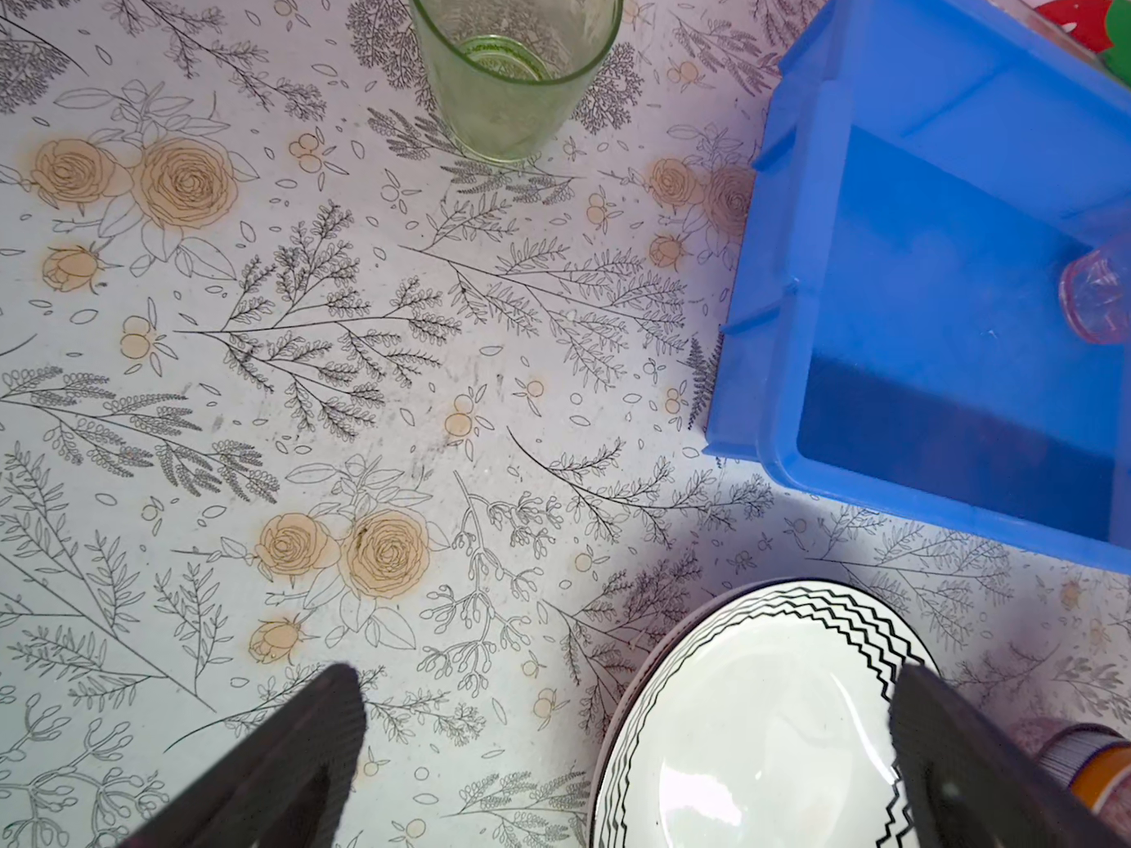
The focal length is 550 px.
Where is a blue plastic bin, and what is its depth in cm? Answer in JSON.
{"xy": [961, 158], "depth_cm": 36.8}
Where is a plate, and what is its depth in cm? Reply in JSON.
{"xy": [748, 747], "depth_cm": 29.7}
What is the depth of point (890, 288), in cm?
36.2
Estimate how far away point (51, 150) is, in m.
0.24
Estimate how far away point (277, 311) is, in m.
0.26
